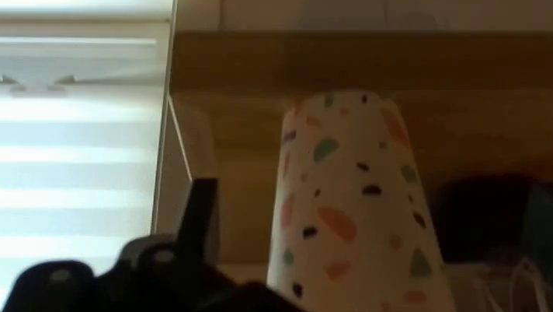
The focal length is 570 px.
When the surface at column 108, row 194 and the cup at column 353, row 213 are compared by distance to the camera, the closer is the cup at column 353, row 213.
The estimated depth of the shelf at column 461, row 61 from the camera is 11.0 inches.
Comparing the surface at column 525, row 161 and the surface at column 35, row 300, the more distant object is the surface at column 525, row 161.
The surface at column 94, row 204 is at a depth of 26.0 inches.
